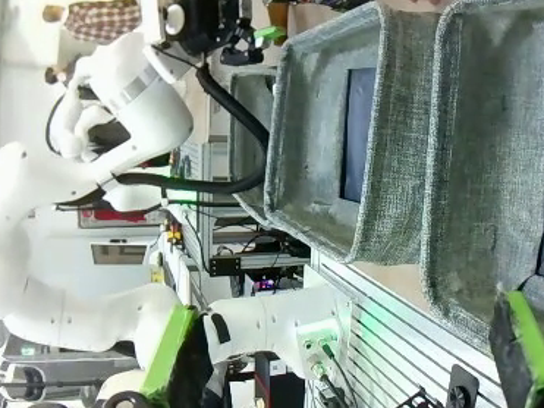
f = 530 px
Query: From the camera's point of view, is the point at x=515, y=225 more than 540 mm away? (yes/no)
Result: no
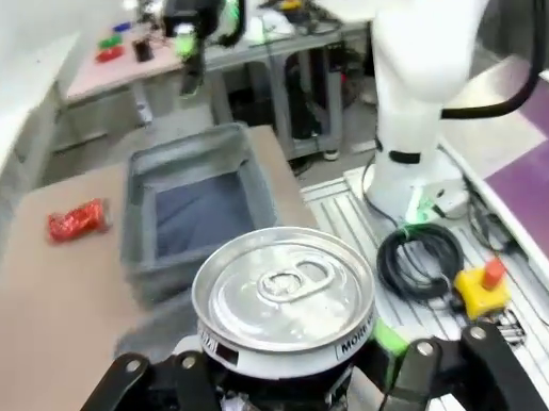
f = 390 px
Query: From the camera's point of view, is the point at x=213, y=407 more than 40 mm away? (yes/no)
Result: yes
